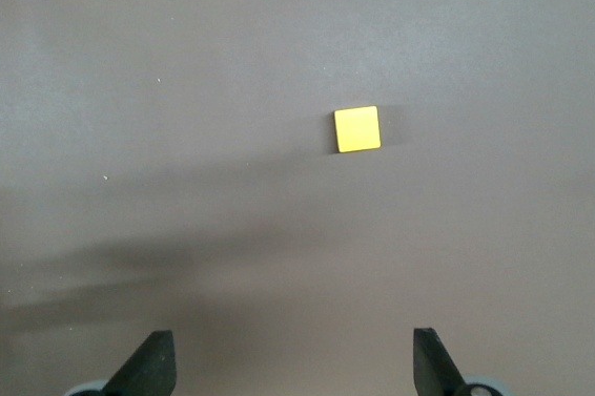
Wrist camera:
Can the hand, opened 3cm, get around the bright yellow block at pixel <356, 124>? no
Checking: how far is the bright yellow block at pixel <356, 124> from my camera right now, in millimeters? 516
